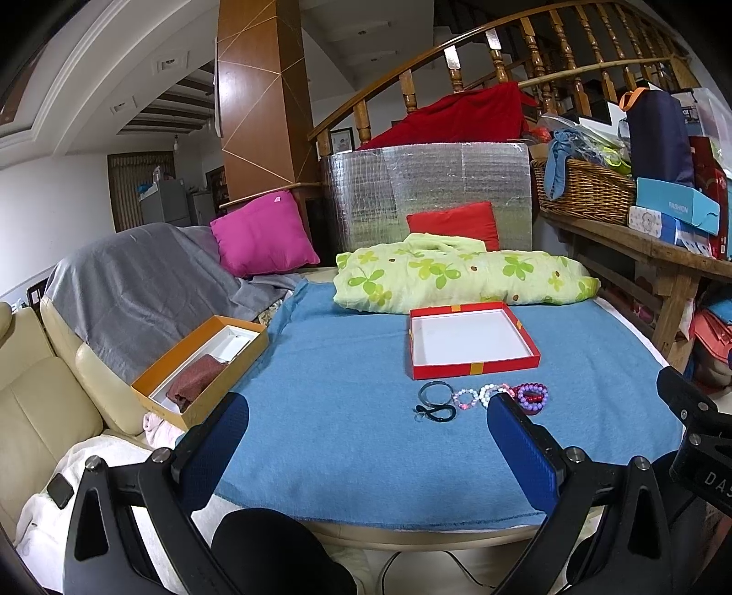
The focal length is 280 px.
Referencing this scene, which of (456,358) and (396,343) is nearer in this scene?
(456,358)

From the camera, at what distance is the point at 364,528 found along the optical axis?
33.6 centimetres

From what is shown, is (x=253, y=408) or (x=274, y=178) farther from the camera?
(x=274, y=178)

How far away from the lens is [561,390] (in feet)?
1.351

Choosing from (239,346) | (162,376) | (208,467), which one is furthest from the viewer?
(239,346)

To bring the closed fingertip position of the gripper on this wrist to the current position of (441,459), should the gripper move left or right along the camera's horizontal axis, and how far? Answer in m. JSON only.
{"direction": "right", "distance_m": 0.113}

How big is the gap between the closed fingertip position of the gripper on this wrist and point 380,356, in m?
0.496

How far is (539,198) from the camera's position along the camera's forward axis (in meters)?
0.949

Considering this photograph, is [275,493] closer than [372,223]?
Yes

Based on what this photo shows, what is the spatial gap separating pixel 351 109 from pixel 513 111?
0.805m

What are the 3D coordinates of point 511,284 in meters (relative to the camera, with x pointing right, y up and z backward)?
(0.405, 0.084, -0.705)

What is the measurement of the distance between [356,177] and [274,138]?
1.440 ft

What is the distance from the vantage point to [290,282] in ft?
3.314

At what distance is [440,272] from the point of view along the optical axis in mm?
763

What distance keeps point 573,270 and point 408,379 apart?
678 mm

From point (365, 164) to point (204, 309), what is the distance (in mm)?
955

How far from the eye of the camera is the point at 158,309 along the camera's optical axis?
64.8 centimetres

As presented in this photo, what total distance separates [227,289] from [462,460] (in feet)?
2.899

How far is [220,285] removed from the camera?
894 mm

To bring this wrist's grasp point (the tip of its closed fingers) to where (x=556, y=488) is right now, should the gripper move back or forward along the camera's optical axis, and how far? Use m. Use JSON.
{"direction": "back", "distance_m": 0.076}

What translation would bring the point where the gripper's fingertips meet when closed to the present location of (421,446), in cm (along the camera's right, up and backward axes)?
(8.6, -16.7, -26.1)

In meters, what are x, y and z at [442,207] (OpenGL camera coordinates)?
(0.369, 0.513, -1.245)

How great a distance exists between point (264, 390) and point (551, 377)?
0.592 metres

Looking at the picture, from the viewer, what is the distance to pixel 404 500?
0.331 metres

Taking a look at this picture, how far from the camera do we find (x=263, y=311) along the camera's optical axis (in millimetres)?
879

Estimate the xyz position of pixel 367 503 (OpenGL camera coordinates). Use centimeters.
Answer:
(0.2, -26.9, -33.7)

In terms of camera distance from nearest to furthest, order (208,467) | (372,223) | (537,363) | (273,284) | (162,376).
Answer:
(208,467)
(537,363)
(162,376)
(273,284)
(372,223)
